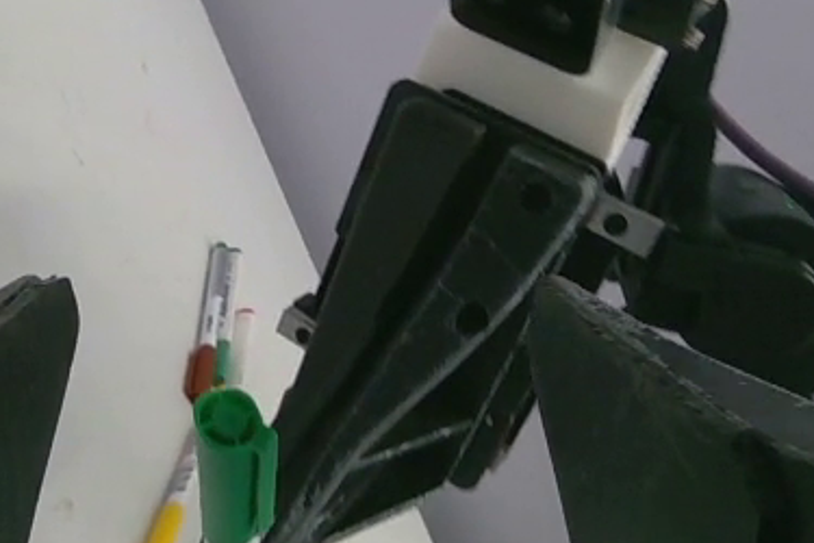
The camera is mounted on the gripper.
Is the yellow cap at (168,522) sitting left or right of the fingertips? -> Left, that's it.
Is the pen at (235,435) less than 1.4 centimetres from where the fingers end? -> No
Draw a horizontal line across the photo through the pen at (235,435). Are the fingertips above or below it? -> The fingertips appear above the pen at (235,435) in the photo.
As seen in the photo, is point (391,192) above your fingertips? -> Yes.
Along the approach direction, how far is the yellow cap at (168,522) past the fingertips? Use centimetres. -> Around 5.8 centimetres to go.
